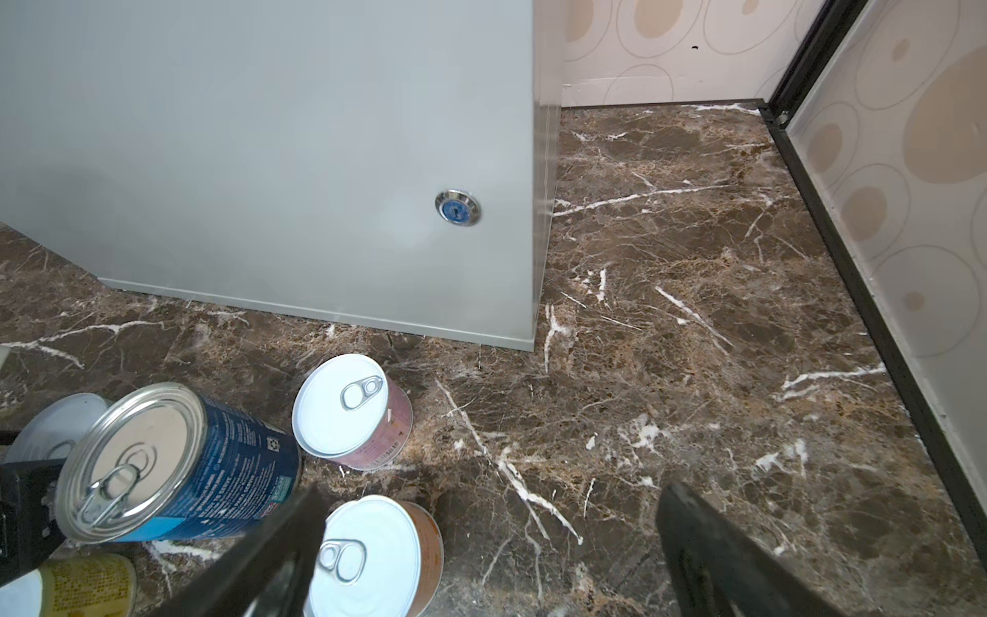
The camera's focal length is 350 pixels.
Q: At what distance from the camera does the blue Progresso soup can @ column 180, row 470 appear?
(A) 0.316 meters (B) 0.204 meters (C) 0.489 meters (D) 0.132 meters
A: B
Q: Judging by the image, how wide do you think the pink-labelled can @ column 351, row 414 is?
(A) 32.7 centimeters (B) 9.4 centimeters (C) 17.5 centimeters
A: B
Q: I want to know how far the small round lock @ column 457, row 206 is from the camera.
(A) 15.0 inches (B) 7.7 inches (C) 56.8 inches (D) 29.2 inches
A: B
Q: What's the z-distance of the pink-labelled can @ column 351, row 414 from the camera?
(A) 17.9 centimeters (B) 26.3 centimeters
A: B
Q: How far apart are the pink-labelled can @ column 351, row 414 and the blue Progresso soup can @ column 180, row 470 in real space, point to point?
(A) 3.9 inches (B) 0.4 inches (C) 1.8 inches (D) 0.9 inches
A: A
